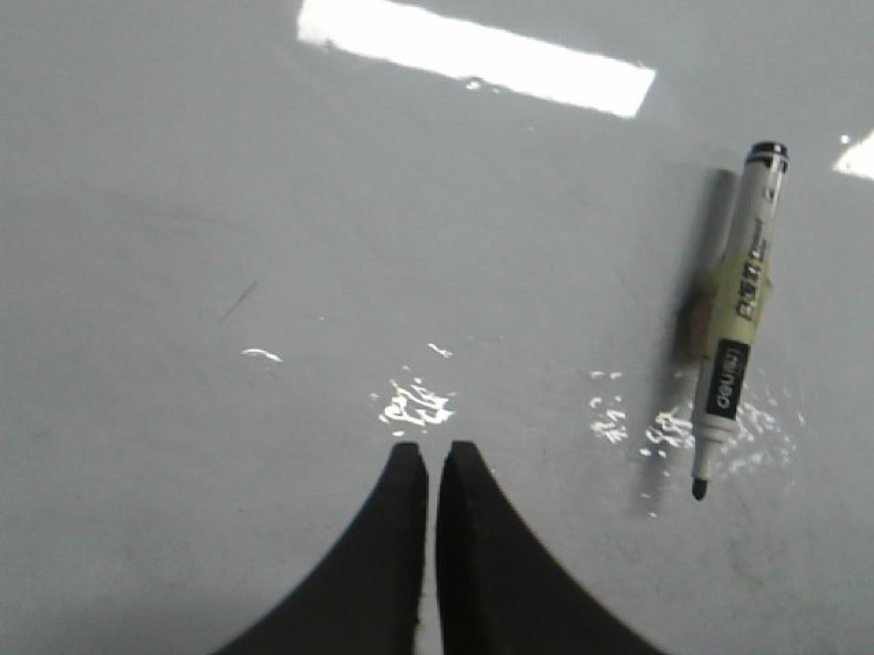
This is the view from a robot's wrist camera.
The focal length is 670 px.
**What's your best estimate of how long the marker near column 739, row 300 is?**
13.3 cm

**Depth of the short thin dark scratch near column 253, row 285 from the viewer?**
22.3 cm

